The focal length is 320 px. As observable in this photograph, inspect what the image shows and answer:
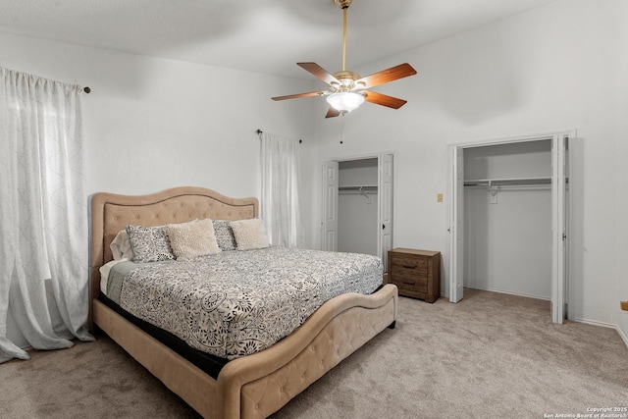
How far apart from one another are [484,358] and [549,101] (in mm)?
2776

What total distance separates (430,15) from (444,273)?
9.92 feet

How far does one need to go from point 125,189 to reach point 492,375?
3599mm

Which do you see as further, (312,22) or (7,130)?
(312,22)

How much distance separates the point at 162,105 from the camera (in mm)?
3549

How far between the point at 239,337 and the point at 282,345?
0.87 ft

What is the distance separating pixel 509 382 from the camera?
2.13 meters

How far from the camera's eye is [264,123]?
4625mm

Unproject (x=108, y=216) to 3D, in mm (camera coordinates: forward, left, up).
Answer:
(3072, 1983, -66)

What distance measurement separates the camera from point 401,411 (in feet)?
6.02

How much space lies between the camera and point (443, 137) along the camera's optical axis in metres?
4.14

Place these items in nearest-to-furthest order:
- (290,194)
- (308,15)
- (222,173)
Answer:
(308,15), (222,173), (290,194)

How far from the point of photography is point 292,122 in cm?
505

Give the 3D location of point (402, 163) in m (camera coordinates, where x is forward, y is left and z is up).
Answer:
(4.49, -1.25, 0.65)

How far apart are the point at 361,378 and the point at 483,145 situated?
3.04 metres

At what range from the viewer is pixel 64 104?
9.21ft

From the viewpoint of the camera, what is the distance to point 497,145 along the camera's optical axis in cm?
418

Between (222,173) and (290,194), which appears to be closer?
(222,173)

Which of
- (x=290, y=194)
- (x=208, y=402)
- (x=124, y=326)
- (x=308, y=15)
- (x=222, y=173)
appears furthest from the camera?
(x=290, y=194)

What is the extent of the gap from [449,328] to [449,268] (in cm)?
108

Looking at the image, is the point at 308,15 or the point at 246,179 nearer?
the point at 308,15

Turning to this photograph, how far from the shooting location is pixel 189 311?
1.80m

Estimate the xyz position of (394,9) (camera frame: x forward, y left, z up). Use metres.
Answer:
(3.12, -0.79, 1.96)
